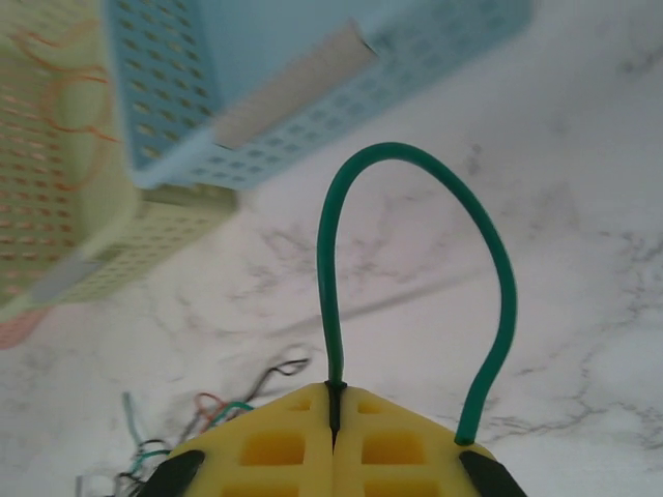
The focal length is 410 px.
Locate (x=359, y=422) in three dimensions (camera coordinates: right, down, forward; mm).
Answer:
(5, 30, 72)

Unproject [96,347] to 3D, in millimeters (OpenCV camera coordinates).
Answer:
(-225, 92, 390)

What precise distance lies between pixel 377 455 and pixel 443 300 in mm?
146

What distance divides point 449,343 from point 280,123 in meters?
0.14

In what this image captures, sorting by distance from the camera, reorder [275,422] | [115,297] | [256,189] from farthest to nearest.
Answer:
1. [115,297]
2. [256,189]
3. [275,422]

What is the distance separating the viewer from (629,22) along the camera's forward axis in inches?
6.72

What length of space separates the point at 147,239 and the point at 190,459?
0.770 ft

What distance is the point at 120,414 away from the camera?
36.4cm

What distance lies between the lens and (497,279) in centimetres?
19.5

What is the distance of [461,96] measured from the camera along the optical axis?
0.682ft

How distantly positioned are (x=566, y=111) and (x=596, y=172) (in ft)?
0.10

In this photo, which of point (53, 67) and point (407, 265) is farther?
point (53, 67)

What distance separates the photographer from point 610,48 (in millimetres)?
174

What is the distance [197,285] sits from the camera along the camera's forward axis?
31.3 cm

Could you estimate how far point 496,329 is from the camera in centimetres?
19.5

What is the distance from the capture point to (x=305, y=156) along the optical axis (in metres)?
0.26

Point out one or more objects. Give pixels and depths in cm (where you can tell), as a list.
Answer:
- green wire (327, 259)
- blue basket (311, 72): 16.0 cm

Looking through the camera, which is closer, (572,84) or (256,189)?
(572,84)
